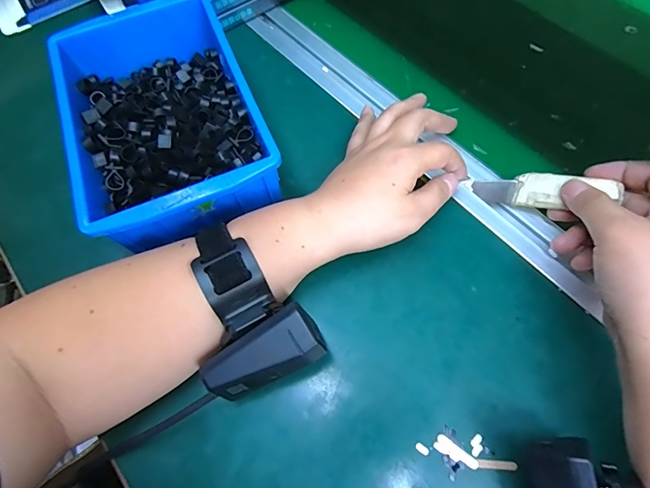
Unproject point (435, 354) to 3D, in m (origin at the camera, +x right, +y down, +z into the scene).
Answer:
(0.075, 0.074, 0.264)

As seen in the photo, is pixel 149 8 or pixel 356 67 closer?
pixel 149 8

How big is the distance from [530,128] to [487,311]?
0.570ft

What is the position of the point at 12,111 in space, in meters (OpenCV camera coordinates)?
(-0.350, -0.149, 0.442)

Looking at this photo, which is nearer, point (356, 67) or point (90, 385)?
point (90, 385)

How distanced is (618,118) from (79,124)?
1.455ft

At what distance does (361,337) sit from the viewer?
0.27 m

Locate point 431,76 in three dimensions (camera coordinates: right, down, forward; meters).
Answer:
(0.101, -0.159, 0.365)

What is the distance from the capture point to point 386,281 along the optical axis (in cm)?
28.2

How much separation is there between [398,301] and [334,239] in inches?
2.72

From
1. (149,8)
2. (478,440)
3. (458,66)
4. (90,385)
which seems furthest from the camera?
(458,66)

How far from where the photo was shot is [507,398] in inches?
9.84

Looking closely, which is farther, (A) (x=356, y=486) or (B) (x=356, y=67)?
(B) (x=356, y=67)

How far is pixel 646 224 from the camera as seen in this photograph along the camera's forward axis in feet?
0.69

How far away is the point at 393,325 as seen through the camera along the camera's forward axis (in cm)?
27.3

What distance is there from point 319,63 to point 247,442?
1.105 feet

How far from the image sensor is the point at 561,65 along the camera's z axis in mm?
361

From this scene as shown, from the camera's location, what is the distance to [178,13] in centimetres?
34.1

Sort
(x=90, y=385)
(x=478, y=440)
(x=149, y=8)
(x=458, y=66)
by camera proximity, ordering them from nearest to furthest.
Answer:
(x=90, y=385), (x=478, y=440), (x=149, y=8), (x=458, y=66)

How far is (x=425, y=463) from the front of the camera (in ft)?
0.79

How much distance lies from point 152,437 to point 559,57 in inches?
18.35

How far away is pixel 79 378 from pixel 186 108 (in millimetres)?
212

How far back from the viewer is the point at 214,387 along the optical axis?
22.7 cm
